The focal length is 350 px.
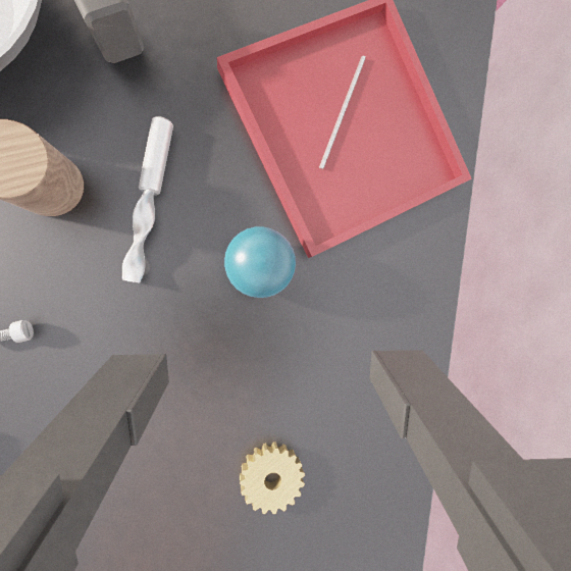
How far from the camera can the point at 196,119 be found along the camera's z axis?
21.4 cm

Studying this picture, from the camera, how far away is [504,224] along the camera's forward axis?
49.3 cm

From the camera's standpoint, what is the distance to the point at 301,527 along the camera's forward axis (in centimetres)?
22.1

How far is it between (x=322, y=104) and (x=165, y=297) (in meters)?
0.15

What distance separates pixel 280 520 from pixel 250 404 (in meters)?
0.07

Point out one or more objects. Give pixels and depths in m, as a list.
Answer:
- plug (112, 28): 0.181 m
- cylinder (36, 172): 0.162 m
- tray (374, 134): 0.229 m
- gear (274, 489): 0.209 m
- bolt (17, 331): 0.186 m
- ball (260, 262): 0.179 m

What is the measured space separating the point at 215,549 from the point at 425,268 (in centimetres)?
22.0

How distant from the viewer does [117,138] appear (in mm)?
206

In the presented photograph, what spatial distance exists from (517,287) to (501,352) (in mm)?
88

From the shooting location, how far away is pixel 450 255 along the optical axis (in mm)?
239

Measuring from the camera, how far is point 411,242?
235mm

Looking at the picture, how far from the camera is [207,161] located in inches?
8.44

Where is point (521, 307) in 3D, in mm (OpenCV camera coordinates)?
(297, 28, 443)

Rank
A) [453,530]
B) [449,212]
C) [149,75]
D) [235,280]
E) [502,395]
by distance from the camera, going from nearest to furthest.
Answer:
1. [235,280]
2. [149,75]
3. [449,212]
4. [502,395]
5. [453,530]

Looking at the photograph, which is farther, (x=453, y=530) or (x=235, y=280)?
(x=453, y=530)

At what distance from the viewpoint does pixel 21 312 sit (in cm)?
19.7

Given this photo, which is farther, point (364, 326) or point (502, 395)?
point (502, 395)

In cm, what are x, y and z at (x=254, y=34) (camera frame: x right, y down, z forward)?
(-1.9, -15.7, 22.0)
